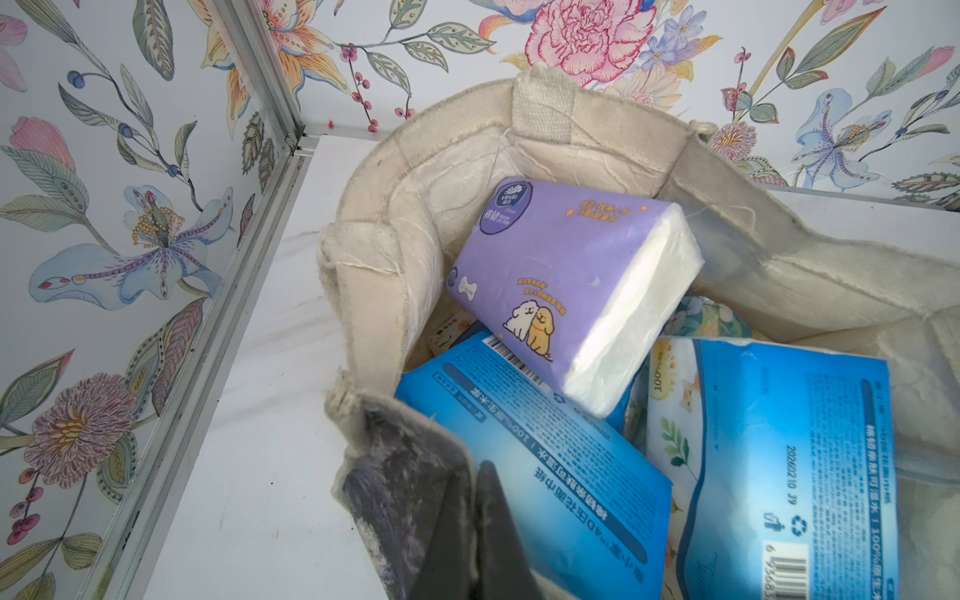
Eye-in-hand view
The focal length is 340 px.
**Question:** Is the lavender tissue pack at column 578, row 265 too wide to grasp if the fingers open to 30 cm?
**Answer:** No

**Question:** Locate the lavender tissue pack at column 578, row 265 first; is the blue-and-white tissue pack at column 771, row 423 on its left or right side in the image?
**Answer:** Right

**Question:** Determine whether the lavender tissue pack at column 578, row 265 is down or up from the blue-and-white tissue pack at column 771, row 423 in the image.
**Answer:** Up

